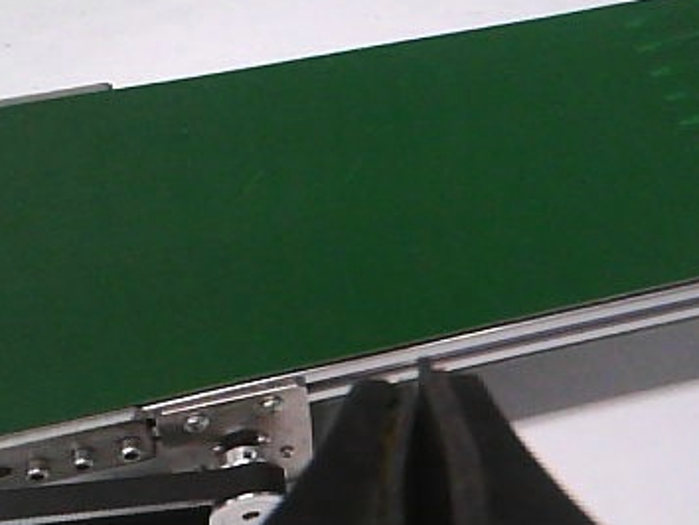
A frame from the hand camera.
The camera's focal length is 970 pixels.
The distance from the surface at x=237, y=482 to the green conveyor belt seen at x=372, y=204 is 11cm.
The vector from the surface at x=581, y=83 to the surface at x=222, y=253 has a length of 17cm.
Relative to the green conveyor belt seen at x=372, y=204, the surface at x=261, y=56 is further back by 15cm.
